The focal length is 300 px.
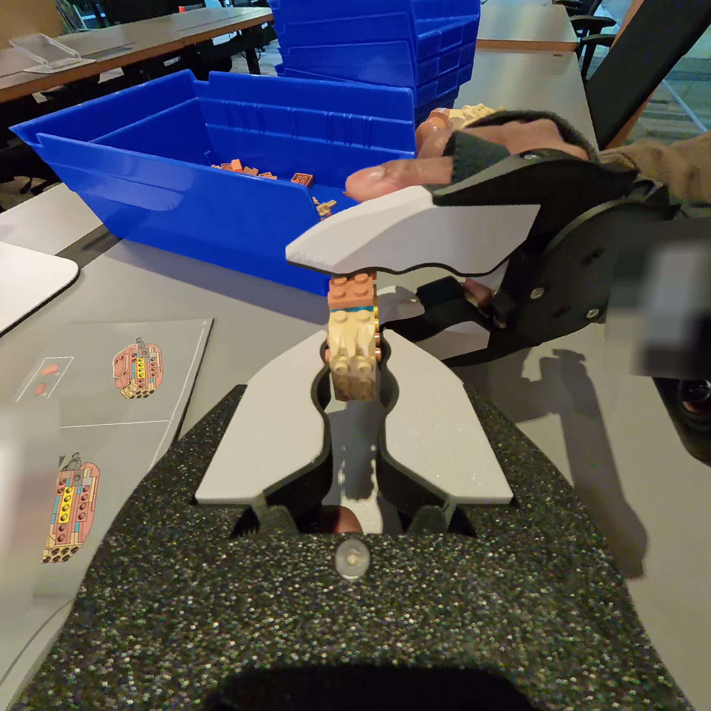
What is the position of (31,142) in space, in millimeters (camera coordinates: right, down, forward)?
(-274, -180, 252)

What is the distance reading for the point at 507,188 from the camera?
100 millimetres

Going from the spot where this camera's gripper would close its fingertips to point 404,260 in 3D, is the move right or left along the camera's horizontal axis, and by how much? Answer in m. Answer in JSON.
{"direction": "right", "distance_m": 0.020}

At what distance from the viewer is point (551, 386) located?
20.9 cm

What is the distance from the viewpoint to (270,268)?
0.263 meters

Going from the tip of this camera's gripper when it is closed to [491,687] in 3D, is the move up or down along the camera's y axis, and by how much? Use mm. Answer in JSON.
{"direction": "down", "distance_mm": 51}

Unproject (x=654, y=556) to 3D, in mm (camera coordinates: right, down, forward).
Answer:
(151, 101, 151)

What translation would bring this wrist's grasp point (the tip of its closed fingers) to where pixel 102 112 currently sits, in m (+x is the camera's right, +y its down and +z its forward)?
(-0.248, -0.230, 0.149)

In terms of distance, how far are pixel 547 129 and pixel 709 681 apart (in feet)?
0.802

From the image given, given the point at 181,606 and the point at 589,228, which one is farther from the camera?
the point at 589,228

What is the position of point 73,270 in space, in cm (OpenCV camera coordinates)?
(-27.6, -8.3, 29.2)

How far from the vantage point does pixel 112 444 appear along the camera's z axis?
18.7 centimetres

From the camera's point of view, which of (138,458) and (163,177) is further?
(163,177)

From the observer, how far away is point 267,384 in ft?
0.310

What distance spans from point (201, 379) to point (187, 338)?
0.044 m

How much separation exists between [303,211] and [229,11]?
3240 millimetres

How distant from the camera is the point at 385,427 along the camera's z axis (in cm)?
7.9

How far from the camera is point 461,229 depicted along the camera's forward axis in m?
0.108

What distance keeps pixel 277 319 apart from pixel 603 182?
21.6 cm

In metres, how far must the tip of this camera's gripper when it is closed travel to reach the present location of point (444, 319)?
0.046

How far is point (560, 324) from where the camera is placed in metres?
0.152

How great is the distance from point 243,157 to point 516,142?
395 millimetres

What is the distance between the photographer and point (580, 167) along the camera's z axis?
0.323 ft

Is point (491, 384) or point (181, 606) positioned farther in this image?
point (491, 384)

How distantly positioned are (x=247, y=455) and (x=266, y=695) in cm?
4.2

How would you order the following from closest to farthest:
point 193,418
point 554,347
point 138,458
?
point 138,458
point 193,418
point 554,347

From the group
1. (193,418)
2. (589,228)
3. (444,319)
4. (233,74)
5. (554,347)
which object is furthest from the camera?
(233,74)
